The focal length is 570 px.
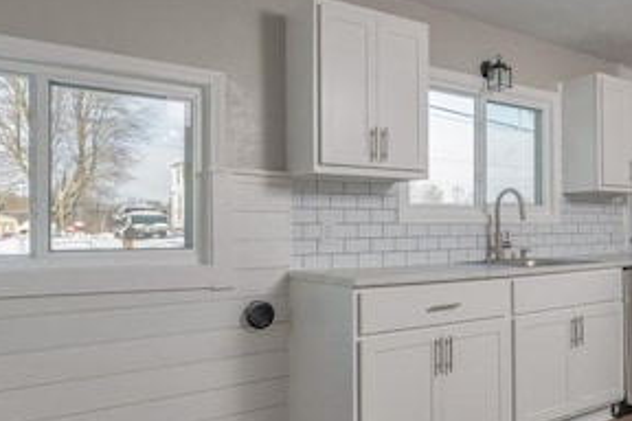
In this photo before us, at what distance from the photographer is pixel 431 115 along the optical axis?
3.50m

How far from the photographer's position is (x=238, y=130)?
113 inches

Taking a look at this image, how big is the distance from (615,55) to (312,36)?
2748 millimetres

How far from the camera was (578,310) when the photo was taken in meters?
3.04

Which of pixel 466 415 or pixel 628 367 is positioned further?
pixel 628 367

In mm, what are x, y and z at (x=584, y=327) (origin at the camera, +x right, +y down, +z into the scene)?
(1574, 685, 3066)

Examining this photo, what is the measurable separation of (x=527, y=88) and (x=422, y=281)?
2.02m

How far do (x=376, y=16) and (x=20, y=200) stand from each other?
5.71ft

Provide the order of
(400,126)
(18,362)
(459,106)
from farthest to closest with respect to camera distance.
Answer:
1. (459,106)
2. (400,126)
3. (18,362)

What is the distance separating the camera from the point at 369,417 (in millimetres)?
2402

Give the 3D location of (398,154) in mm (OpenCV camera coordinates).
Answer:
(440, -286, 2888)

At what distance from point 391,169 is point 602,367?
176 centimetres

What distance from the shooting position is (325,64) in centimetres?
273

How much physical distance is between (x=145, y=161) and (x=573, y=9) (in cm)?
260

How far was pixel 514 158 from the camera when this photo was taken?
3833 millimetres

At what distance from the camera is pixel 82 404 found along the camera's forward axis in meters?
2.53

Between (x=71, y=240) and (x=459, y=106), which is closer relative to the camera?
(x=71, y=240)

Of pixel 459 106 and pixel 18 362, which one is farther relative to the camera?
pixel 459 106

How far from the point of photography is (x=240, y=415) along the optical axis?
2.81 m

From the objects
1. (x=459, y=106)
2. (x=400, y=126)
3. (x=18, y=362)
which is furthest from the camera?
(x=459, y=106)

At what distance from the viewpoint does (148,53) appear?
2.71m

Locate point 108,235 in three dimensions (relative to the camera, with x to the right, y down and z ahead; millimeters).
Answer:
(-858, 113, 2707)

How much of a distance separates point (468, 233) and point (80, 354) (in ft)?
7.25
